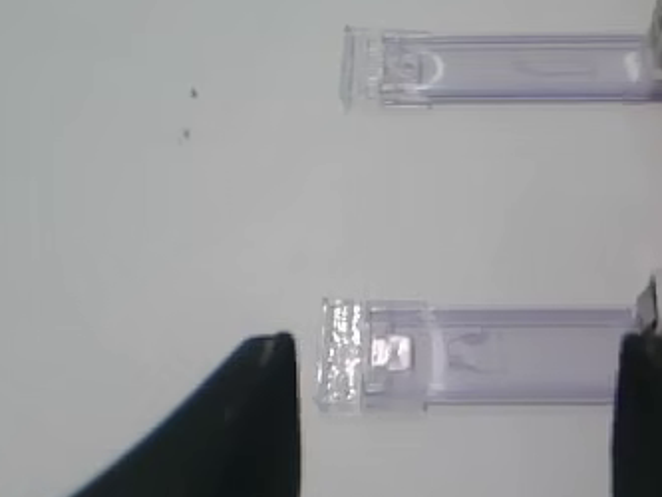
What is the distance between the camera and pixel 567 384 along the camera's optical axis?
0.326 m

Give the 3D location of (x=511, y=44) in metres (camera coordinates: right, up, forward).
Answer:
(0.076, 0.086, 0.400)

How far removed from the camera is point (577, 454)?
1.032ft

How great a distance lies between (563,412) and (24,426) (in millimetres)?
177

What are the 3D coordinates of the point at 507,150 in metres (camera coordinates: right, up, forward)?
(0.069, 0.038, 0.375)

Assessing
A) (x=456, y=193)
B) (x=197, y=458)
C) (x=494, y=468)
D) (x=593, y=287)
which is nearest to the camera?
(x=197, y=458)

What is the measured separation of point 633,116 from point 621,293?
0.079 meters

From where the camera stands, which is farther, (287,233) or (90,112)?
(90,112)

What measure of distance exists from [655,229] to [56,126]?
9.41 inches

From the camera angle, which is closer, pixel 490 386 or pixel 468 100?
pixel 490 386

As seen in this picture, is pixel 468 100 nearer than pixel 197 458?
No

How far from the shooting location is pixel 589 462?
313 millimetres

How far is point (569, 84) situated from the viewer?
0.386m

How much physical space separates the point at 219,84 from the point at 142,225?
70 millimetres

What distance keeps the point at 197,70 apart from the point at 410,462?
18.8cm

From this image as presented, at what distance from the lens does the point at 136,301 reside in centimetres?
36.2

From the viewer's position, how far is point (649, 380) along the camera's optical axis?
3.97 inches

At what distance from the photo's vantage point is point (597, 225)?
35.4 centimetres

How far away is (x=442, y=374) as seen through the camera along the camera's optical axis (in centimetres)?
33.4

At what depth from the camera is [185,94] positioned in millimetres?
406

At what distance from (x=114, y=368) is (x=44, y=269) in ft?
0.166

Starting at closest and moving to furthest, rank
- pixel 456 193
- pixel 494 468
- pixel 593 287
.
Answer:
pixel 494 468 < pixel 593 287 < pixel 456 193

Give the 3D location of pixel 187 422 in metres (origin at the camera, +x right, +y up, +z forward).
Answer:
(-0.013, -0.016, 0.098)
